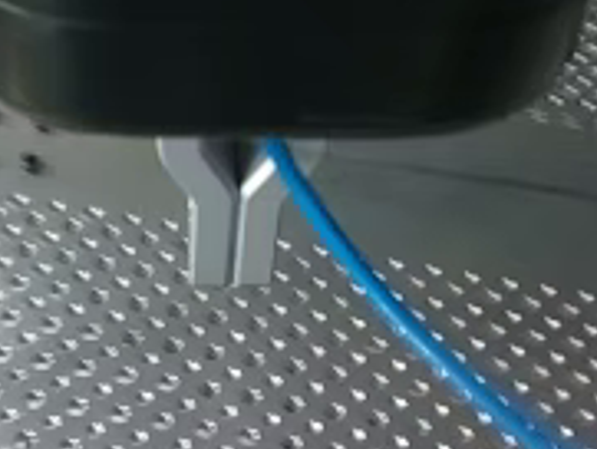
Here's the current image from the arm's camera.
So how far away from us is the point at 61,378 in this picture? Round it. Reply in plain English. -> 46 centimeters from the camera.
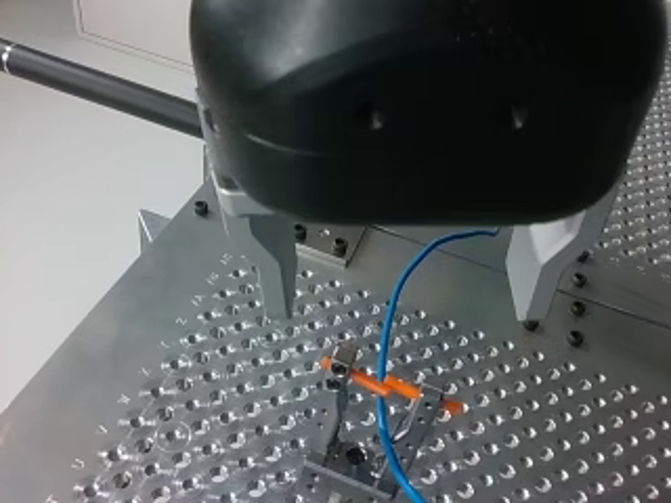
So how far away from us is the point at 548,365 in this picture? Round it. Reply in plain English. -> 40 centimeters from the camera.
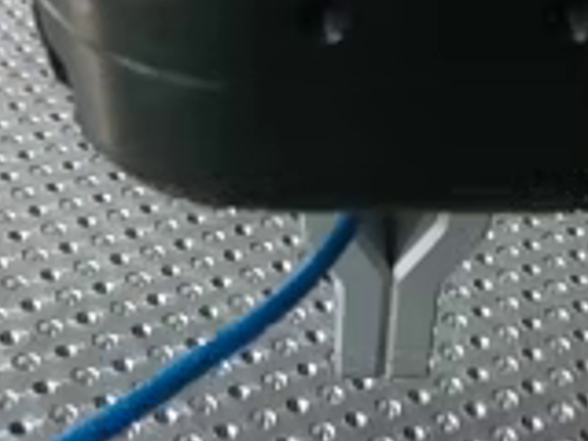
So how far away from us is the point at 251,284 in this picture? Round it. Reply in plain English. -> 42 centimeters from the camera.
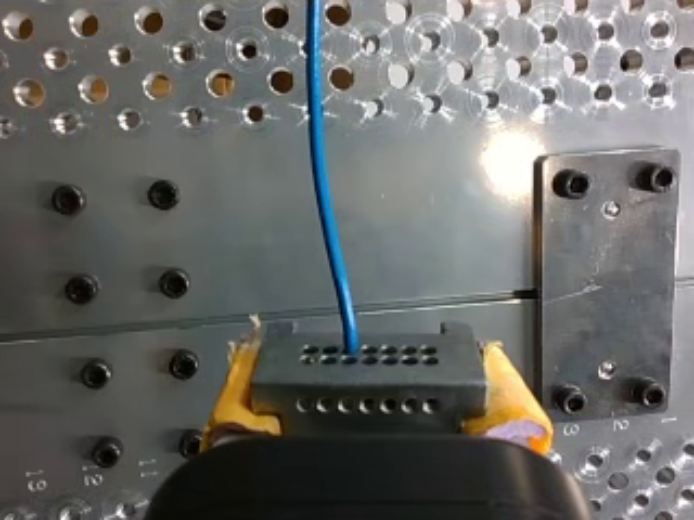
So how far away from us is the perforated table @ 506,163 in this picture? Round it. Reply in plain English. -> 23 centimeters from the camera.
